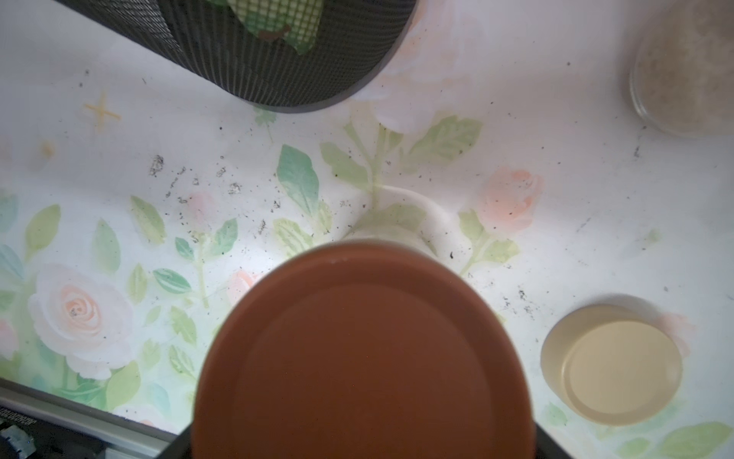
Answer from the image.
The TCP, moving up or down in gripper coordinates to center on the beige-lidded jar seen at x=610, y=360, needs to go 6.9 cm down.
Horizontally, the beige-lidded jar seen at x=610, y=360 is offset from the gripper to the right.
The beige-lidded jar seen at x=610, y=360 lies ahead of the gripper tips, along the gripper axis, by 7.0 cm.
